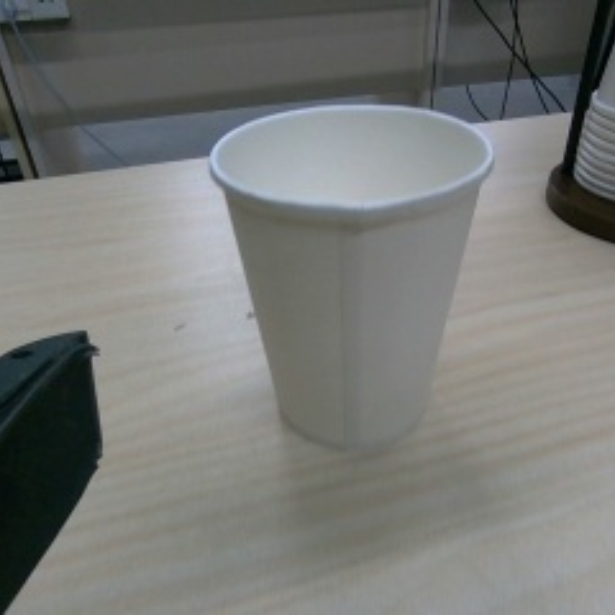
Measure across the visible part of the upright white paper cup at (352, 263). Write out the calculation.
Real size ≈ 10.8 cm
Edge pixels: (352, 106), (352, 444)
Apparent size = 444 - 106 = 338 px
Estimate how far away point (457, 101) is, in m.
2.01
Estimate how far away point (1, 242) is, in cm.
30.1
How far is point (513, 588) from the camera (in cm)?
14.0
